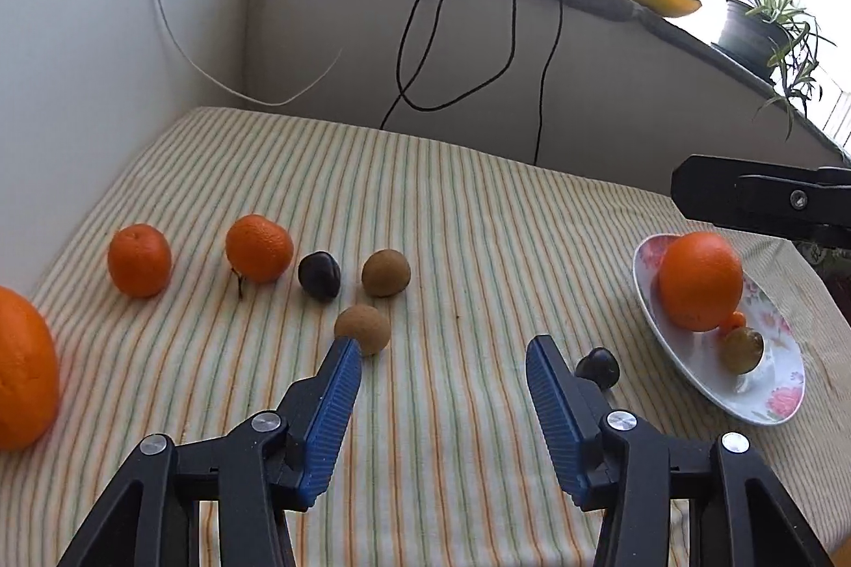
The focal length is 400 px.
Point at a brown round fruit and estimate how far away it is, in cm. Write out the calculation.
Position in the image: (363, 324)
Edge pixels: (340, 313), (387, 343)
Size in pixels = √((387 − 340)² + (343 − 313)²) = 56 px
True size ≈ 2.6 cm
Depth = focal length × true size / size in pixels = 400 × 2.6 / 56 = 18.6 cm
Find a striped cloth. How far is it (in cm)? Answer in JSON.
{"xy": [443, 538], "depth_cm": 12.5}
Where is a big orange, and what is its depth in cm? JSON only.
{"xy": [699, 274], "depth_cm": 21.8}
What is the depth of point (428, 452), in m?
0.15
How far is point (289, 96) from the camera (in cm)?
44.6
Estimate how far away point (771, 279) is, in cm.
35.8
